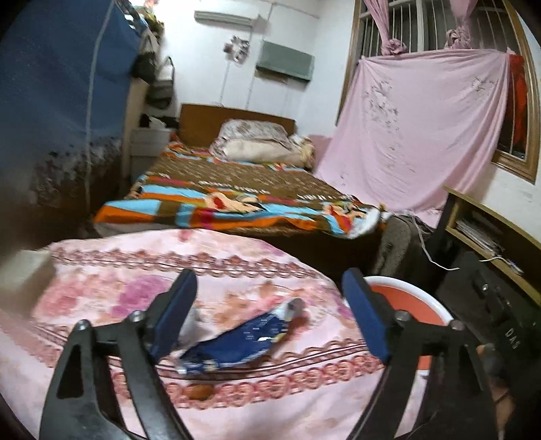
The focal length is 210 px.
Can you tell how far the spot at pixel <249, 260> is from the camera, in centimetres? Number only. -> 32.0
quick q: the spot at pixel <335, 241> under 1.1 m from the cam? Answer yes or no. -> Yes.
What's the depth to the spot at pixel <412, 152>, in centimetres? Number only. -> 106.4
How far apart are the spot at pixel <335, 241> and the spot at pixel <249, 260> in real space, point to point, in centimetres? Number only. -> 56.6
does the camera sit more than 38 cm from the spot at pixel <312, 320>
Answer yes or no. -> No.
